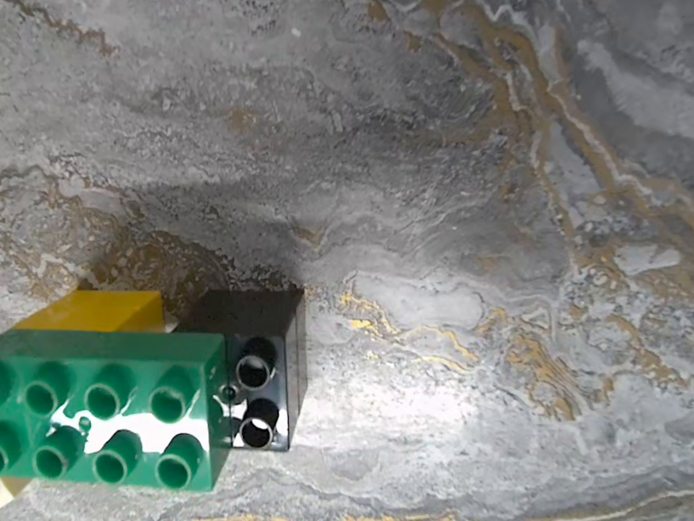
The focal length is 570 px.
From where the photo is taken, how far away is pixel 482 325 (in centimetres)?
18.1

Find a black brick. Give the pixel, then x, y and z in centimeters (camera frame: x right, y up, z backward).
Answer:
(262, 382), at (-2.3, -2.9, -14.3)

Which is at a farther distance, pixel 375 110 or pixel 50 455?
pixel 375 110

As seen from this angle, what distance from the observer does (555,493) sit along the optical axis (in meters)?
0.191

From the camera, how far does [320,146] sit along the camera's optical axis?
173mm

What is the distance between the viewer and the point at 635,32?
0.164 m

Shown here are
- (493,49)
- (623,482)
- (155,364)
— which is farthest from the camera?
(623,482)

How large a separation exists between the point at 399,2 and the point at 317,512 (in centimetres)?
15.4

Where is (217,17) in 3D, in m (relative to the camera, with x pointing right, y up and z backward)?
(-0.039, 0.066, -0.167)

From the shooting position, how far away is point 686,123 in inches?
6.61

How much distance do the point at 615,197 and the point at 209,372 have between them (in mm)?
121

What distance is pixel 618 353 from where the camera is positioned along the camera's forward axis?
18.1 centimetres

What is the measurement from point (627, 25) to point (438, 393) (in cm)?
10.8

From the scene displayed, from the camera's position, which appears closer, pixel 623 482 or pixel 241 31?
pixel 241 31

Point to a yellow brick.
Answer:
(91, 313)

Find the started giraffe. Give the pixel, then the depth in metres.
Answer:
[95, 407], 0.124 metres

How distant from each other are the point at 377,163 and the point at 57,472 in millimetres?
117

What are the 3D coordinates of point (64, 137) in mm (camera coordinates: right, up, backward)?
(-92, 37, -175)

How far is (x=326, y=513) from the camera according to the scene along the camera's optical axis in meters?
0.197

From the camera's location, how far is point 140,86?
171 millimetres
